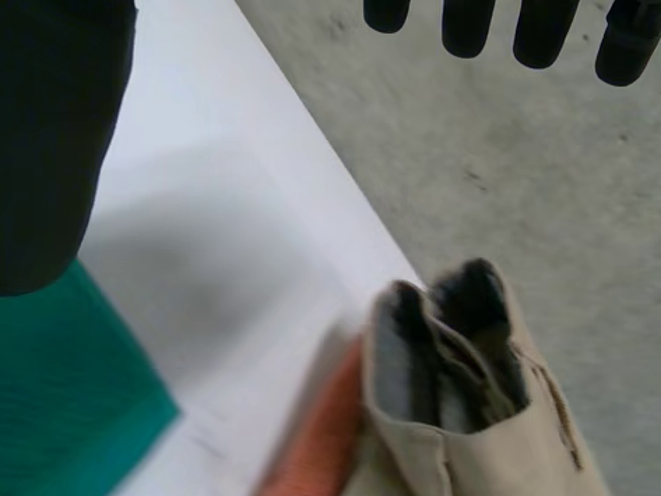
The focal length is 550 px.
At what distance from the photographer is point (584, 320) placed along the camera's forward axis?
56.5 centimetres

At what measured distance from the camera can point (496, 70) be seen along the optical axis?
0.52 metres

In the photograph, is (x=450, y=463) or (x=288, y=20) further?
(x=288, y=20)

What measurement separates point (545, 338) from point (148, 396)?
0.47 metres

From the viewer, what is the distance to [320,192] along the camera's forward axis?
0.50 metres

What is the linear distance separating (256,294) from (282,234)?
0.08 metres

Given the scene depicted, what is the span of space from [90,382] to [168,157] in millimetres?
156

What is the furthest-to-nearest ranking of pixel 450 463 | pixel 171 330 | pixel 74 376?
pixel 171 330 → pixel 74 376 → pixel 450 463

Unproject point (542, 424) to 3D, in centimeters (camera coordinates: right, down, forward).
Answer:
(6.6, 5.5, 16.7)

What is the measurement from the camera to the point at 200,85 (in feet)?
1.35

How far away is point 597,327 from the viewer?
0.56m

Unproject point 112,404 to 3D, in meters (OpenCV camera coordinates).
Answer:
(-0.084, 0.061, 0.218)

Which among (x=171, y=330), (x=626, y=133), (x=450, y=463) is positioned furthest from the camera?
(x=626, y=133)

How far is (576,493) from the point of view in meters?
0.17

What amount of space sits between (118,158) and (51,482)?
0.17m

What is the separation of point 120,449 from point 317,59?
17.96 inches

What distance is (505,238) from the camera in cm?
56.6

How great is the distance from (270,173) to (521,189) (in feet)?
0.87

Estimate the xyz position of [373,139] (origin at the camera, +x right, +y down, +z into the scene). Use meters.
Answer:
(0.046, -0.114, 0.579)

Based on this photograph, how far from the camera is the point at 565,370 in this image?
1.929 feet

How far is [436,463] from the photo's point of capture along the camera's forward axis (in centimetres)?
16.8

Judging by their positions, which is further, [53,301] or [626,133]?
[626,133]
